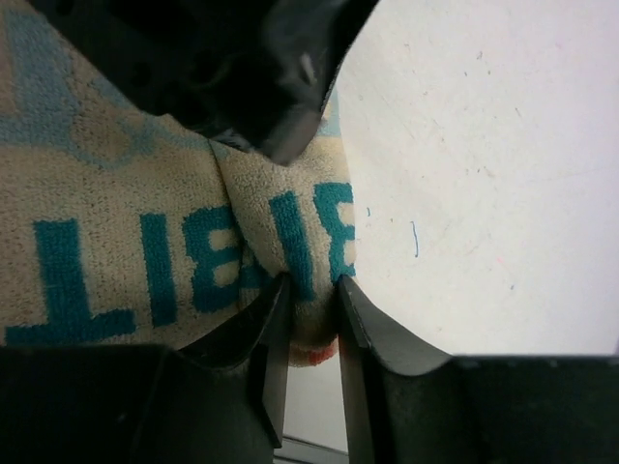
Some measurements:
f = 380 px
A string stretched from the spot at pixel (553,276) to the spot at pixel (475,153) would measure 17.9 centimetres.
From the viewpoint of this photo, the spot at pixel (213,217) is 15.1 centimetres away.
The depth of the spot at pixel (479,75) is 25.7 centimetres.
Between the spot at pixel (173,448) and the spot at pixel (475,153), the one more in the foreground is the spot at pixel (173,448).
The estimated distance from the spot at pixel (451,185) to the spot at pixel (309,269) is 15.7 centimetres.
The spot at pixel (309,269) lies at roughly 13.8 centimetres from the camera.
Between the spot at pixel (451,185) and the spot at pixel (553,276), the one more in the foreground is the spot at pixel (451,185).
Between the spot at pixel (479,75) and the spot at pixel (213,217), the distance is 21.2 centimetres.
